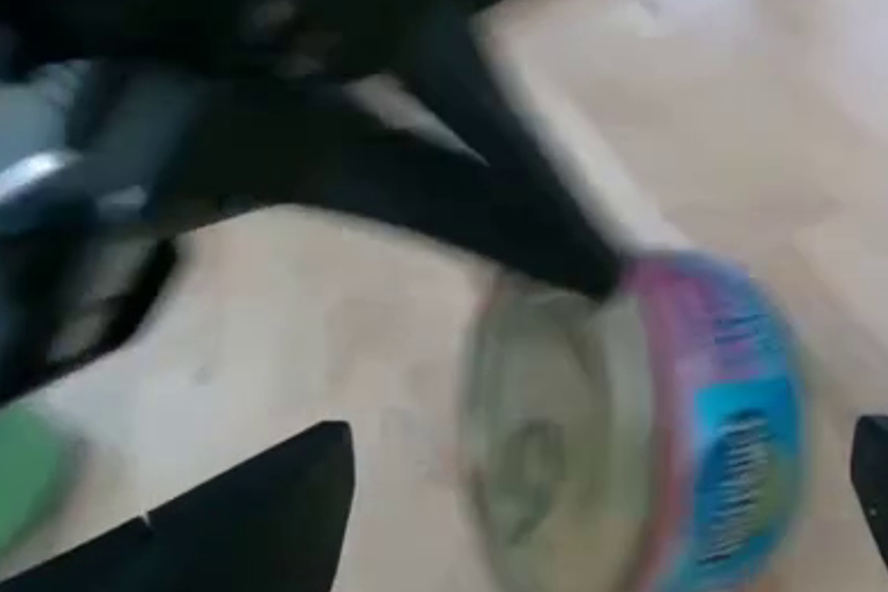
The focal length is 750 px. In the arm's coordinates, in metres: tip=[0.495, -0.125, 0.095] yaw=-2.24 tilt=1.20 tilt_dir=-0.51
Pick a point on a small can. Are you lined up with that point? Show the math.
Small can: at (644, 433)
Going straight down, the gripper lands at: (656, 540)
Gap right in the picture ≈ 0.003 m
Gap up in the picture ≈ 0.012 m
Picture right, in the arm's axes = (cos(yaw), sin(yaw)) = (cos(-2.24), sin(-2.24)) = (-0.620, -0.784)
Picture up, in the arm's axes = (-sin(yaw), cos(yaw)) = (0.784, -0.620)
Move = gap right × picture right + gap up × picture up = 0.003 × (-0.620, -0.784) + 0.012 × (0.784, -0.620) = (0.008, -0.010) m
Goal = tip + move = (0.495, -0.125) + (0.008, -0.010) = (0.503, -0.135) m
Length of the move = √(0.008² + (-0.010)²) = 0.013 m
Lined up (within 0.02 m)? 0.013 < 0.02, so yes
